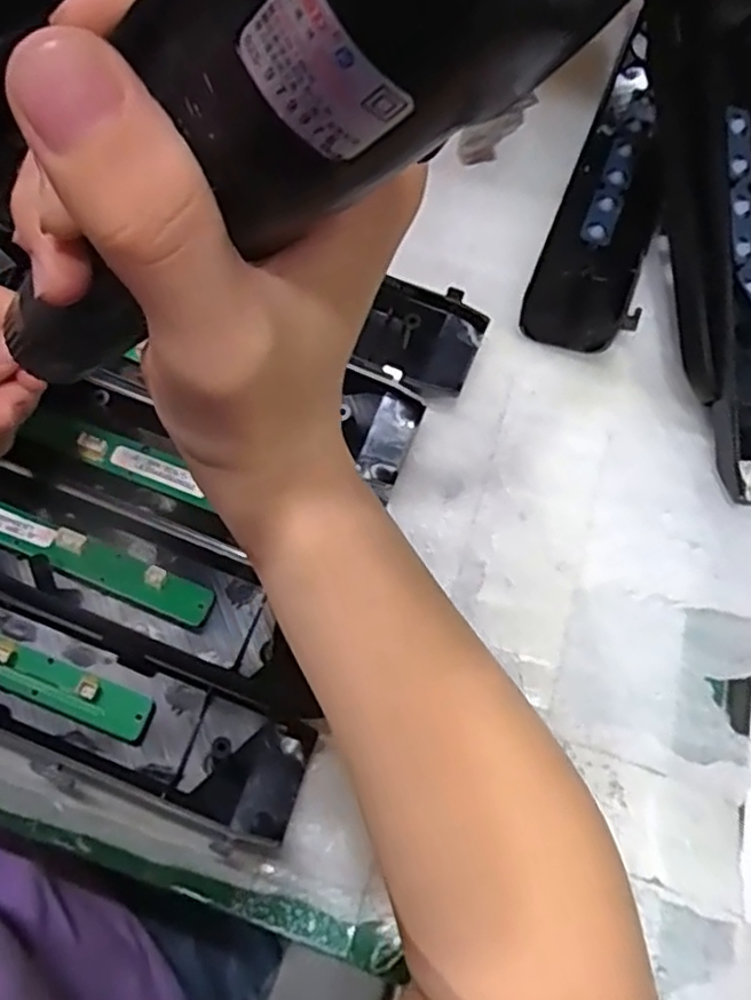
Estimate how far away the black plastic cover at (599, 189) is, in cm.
42.9
